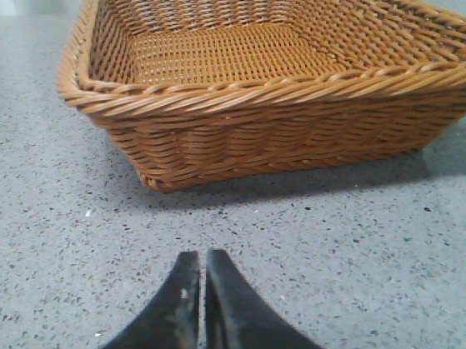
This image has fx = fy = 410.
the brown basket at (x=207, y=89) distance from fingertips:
8.9 centimeters.
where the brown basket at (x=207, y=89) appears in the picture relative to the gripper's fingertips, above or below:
Above.
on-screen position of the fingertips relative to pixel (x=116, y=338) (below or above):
Above.
